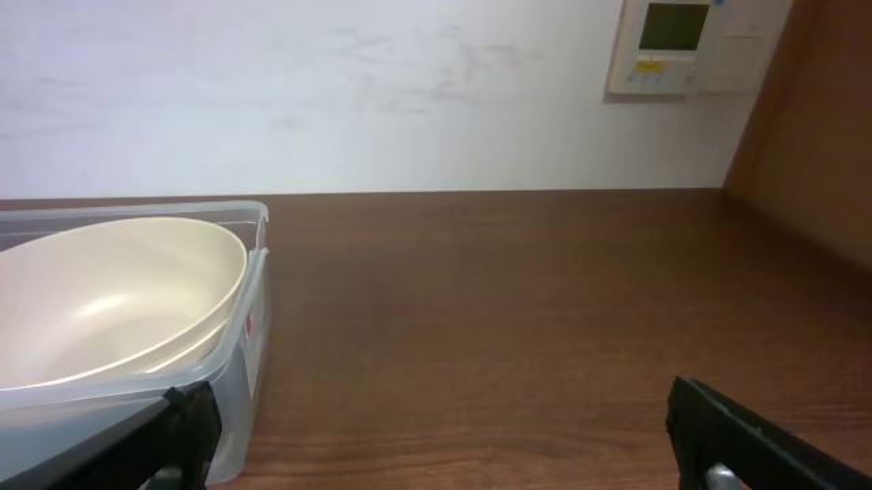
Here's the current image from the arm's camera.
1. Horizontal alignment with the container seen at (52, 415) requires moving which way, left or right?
left
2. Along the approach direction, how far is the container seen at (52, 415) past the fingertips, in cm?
~6.3 cm
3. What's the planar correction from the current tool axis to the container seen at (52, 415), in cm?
left by 15.9 cm and down by 7.0 cm
